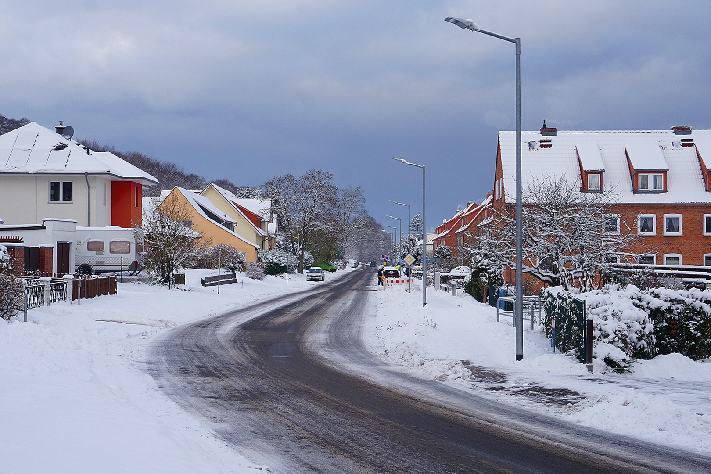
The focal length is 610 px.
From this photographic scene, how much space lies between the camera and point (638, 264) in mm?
23188

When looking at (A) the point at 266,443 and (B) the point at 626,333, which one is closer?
(A) the point at 266,443

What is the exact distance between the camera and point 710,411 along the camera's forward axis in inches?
340

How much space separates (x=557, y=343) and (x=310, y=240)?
5753 centimetres

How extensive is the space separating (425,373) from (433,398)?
2469mm

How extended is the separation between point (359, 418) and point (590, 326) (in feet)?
20.2

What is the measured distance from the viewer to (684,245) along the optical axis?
1615 inches

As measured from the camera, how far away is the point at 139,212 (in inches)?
1767

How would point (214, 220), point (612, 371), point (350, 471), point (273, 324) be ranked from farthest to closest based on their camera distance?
point (214, 220) → point (273, 324) → point (612, 371) → point (350, 471)

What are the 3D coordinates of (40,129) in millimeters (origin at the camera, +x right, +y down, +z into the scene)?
(-21453, -7300, 41531)

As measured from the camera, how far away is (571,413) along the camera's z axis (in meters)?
9.02

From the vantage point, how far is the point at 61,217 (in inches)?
1521

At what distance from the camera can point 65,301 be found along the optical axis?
21547 mm

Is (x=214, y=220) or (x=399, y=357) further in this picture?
(x=214, y=220)

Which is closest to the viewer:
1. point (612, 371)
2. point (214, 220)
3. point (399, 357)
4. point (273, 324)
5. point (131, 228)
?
point (612, 371)

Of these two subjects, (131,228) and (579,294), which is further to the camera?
(131,228)

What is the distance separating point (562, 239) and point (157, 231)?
20.6m

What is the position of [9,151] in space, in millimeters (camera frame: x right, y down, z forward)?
(-22409, -5556, 39531)

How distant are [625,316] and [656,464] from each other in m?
6.70

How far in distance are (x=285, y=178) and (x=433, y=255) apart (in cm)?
1870

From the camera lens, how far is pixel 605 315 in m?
13.0

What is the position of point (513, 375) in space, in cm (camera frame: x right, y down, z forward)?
(314, 276, 1216)

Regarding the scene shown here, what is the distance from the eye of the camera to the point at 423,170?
31312mm
